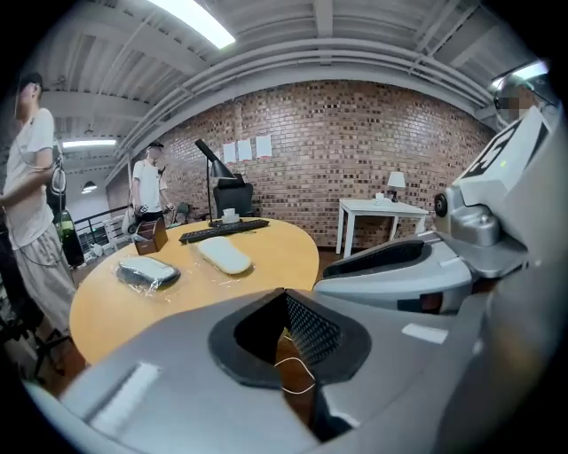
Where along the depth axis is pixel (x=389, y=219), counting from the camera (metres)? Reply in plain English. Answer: Along the camera's viewing axis, pixel (x=389, y=219) is 1.54 meters out.
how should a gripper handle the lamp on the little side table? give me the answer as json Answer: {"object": "lamp", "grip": "hold it gently by the base or stem, not the shade", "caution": "keep it upright and check for a cord before lifting"}
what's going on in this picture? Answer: it's a fisheye view from a robot's gripper of a room with a round wooden table holding a few items, some people standing around, and a brick wall behind.
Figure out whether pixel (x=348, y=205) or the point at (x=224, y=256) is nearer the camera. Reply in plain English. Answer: Checking the point at (x=224, y=256) against pixel (x=348, y=205), the one with less depth is the point at (x=224, y=256).
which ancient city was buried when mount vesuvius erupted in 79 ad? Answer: pompeii was buried by the eruption, along with nearby herculaneum.
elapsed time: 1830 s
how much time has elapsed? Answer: 1830 s
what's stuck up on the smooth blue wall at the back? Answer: the back wall is actually brick, not smooth and blue, and it has some white sheets of paper on it.
